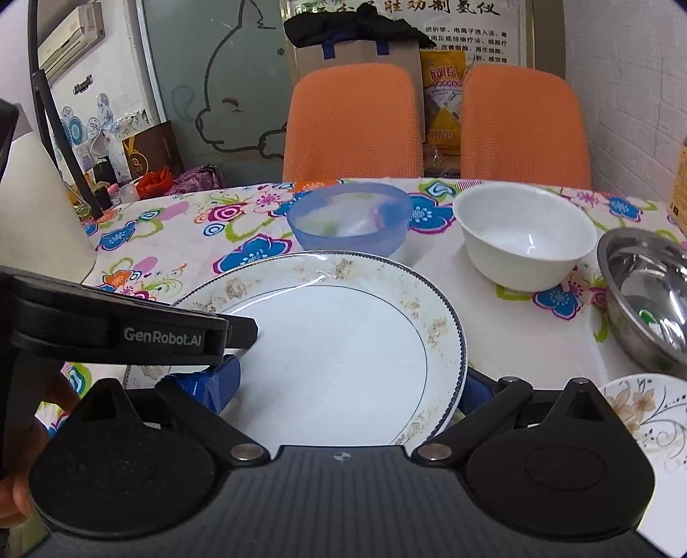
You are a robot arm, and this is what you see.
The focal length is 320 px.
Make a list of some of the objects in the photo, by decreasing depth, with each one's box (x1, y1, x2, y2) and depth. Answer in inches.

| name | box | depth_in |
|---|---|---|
| cardboard box | [122, 121, 185, 179] | 49.9 |
| red plastic bag | [136, 167, 174, 200] | 46.9 |
| yellow snack bag | [420, 51, 466, 155] | 35.8 |
| cardboard box | [294, 40, 425, 138] | 32.9 |
| black cloth | [284, 3, 436, 48] | 32.8 |
| orange chair | [283, 64, 423, 182] | 28.2 |
| orange chair | [461, 64, 591, 189] | 25.4 |
| blue translucent bowl | [287, 182, 412, 256] | 11.9 |
| white bowl | [453, 182, 598, 292] | 9.8 |

